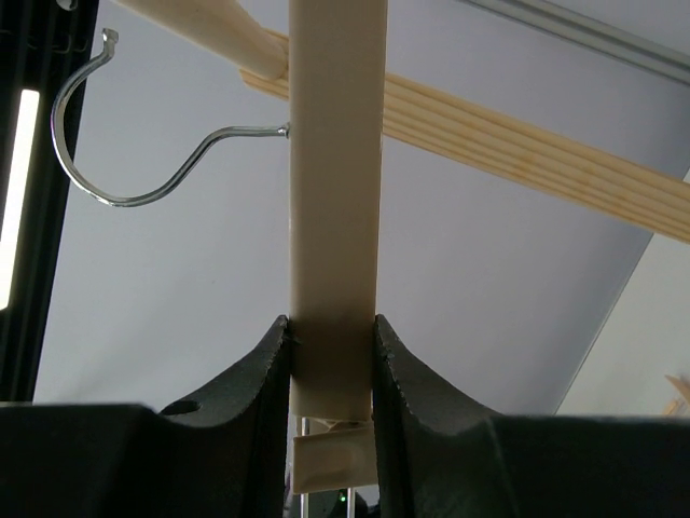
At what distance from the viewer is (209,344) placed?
2.652ft

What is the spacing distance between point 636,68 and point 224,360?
0.853 meters

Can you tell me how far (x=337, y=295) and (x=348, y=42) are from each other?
72mm

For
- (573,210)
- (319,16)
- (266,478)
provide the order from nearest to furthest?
1. (266,478)
2. (319,16)
3. (573,210)

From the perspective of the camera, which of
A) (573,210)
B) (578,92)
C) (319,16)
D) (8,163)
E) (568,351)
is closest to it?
(319,16)

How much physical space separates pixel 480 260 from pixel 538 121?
241 mm

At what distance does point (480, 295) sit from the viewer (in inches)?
29.58

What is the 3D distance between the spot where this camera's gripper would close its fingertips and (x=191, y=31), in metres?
0.135

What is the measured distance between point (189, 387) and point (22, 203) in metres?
1.910

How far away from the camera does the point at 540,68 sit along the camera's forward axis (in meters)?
0.641

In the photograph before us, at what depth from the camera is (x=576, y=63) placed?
0.637 metres

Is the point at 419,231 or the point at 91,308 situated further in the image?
the point at 91,308

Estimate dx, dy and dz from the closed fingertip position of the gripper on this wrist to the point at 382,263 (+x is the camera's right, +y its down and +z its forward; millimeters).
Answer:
(69, -18, 592)

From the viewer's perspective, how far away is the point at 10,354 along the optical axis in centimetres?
238.7

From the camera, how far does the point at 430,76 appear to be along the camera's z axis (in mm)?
651

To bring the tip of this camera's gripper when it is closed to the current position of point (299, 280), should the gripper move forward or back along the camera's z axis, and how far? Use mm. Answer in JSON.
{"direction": "back", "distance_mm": 20}

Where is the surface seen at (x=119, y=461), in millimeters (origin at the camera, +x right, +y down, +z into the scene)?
(-18, 16, 34)

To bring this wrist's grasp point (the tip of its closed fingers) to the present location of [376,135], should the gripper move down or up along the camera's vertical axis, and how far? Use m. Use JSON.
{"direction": "up", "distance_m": 0.056}

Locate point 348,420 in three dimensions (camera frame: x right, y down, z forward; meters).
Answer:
(0.001, 0.052, 0.139)

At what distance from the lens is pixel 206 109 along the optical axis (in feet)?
2.240

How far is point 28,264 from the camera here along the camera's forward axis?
2308 millimetres

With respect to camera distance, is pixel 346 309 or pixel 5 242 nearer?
pixel 346 309

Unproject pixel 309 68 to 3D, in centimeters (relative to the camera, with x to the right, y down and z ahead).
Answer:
(-1.0, -5.3, 11.6)

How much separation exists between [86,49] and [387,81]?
2.554m

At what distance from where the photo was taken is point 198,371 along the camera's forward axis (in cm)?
82.6

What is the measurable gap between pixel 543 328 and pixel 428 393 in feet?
2.534

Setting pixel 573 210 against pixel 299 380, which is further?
pixel 573 210
